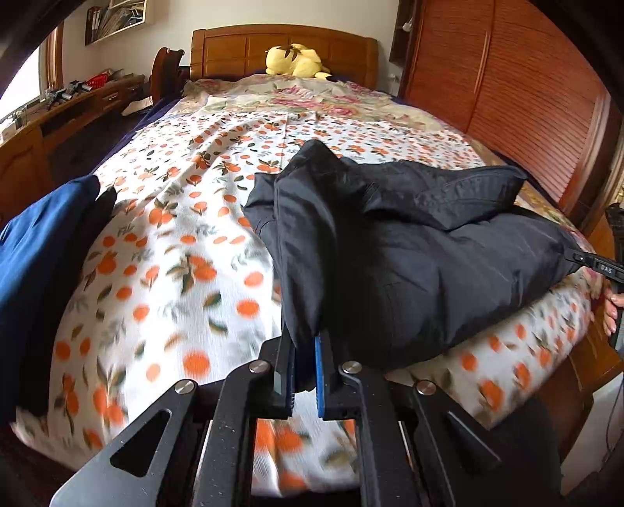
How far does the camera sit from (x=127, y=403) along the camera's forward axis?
122 millimetres

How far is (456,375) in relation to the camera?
167mm

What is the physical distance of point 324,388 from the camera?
0.069 m

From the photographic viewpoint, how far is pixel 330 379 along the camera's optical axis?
72mm

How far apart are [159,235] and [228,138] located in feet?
1.107

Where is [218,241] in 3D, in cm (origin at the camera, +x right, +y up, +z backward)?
(-10.2, 2.2, -26.5)

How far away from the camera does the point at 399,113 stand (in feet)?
3.026

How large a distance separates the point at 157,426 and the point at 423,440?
0.249 ft

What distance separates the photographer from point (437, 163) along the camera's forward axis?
1.784 ft

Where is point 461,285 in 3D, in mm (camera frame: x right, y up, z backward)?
(121, -19, -158)

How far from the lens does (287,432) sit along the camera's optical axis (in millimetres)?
130

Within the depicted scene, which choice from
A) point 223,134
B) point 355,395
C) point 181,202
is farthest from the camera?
point 223,134

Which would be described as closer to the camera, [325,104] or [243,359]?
[243,359]

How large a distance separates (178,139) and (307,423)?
0.656m

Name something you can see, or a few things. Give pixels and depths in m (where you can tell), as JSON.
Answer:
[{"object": "orange-print blanket", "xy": [187, 241], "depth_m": 0.256}, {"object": "black garment", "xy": [409, 249]}, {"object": "dark blue cloth", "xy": [35, 265]}, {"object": "bed", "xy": [176, 273], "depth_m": 0.216}, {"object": "yellow plush toy", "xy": [296, 60], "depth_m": 1.192}]

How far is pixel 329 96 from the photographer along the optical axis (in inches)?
42.48

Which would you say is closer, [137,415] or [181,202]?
[137,415]

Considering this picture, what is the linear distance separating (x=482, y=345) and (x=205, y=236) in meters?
0.334
